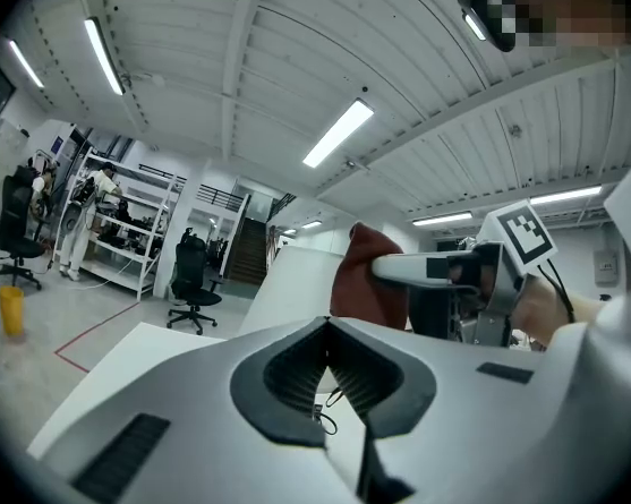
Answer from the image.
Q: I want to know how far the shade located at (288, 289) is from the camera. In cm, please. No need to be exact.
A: around 22 centimetres
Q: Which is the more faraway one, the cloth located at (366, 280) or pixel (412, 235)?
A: pixel (412, 235)
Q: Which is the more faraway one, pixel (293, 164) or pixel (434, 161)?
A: pixel (293, 164)
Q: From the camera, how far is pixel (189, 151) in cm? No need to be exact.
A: around 244 centimetres
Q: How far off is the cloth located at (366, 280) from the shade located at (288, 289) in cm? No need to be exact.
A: around 10 centimetres
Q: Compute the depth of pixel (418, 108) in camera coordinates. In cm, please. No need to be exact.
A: around 124 centimetres
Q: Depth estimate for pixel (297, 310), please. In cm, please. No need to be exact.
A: around 21 centimetres
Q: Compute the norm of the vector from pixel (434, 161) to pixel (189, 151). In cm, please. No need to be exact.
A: around 408 centimetres
